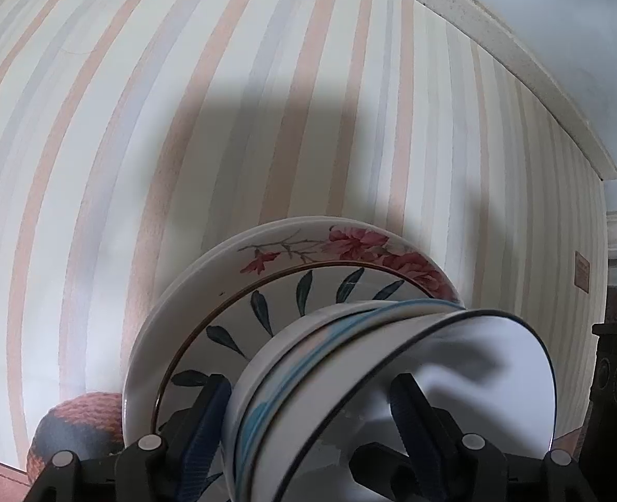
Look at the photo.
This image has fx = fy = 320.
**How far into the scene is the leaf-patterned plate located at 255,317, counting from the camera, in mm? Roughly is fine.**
153mm.

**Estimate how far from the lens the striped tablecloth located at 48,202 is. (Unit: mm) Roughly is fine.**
135mm.

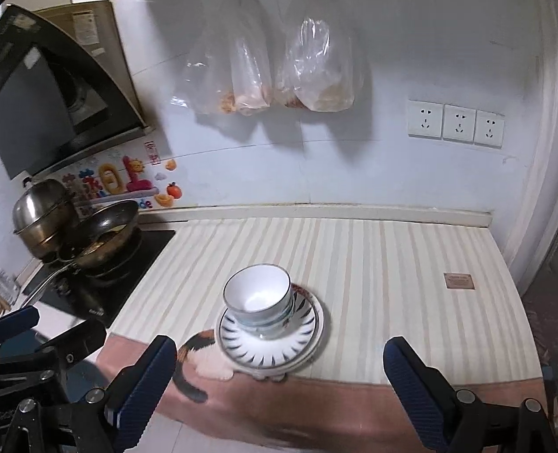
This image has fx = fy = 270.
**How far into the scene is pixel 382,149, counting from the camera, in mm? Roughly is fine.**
649mm.

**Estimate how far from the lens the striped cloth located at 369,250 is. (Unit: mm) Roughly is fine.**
666mm.

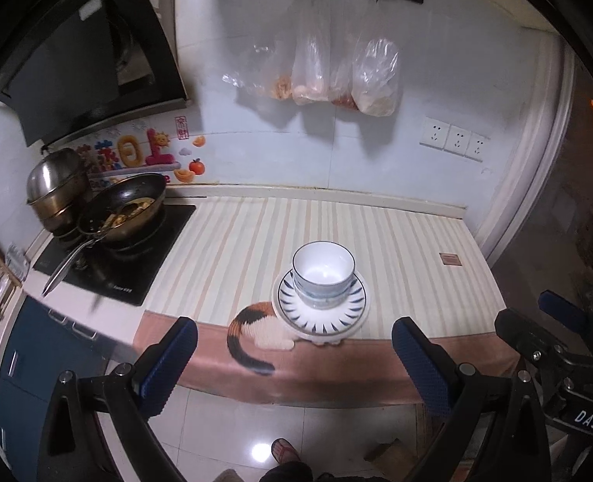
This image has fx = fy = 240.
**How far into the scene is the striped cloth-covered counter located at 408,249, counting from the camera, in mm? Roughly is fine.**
663mm.

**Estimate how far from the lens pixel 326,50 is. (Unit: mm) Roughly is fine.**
437mm.

